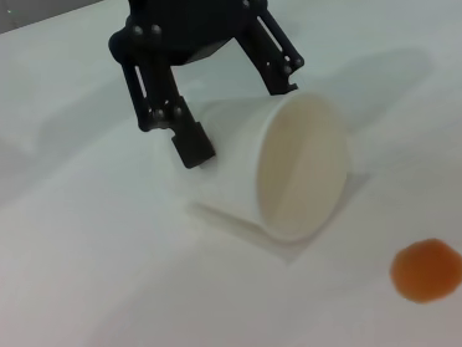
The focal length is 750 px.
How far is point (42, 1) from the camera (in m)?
2.08
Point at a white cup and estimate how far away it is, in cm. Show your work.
Location: (289, 188)
Endpoints: (251, 99), (268, 234)
Size in pixels = √((268 − 251)² + (234 − 99)²) = 136 px
Actual size ≈ 6.6 cm
Distance = focal length × actual size / size in pixels = 750 × 6.6 / 136 = 36.4 cm
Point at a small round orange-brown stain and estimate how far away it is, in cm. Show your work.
Location: (427, 271)
Endpoints: (395, 287), (458, 255)
Size in pixels = √((458 − 395)² + (287 − 255)²) = 71 px
Actual size ≈ 3.3 cm
Distance = focal length × actual size / size in pixels = 750 × 3.3 / 71 = 34.9 cm
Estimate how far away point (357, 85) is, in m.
0.50
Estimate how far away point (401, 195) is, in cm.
38.7
